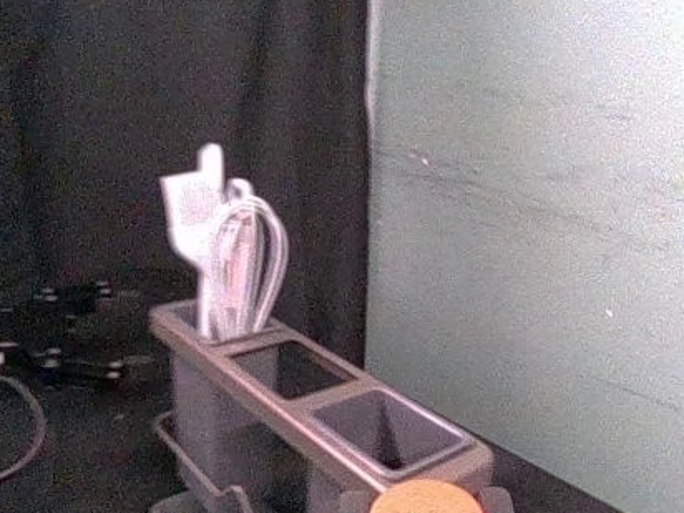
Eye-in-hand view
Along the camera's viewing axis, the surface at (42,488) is 49 centimeters out.
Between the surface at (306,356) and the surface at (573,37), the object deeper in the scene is the surface at (573,37).
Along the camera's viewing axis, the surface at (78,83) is 86 centimeters out.
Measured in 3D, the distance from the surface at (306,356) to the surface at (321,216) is 68 centimeters.
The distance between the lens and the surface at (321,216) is 105 centimeters.
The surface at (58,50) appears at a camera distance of 84 centimeters.
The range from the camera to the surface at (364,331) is 112 centimeters.
